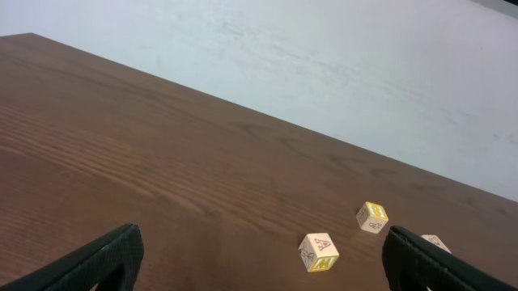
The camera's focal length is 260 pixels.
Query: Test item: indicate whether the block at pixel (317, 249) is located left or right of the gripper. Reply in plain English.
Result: I'd say right.
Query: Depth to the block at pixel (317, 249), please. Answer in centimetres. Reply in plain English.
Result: Close to 28.8 centimetres.
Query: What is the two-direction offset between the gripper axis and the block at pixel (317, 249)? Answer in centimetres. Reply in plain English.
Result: Shift 6.3 centimetres to the right and 15.7 centimetres down.
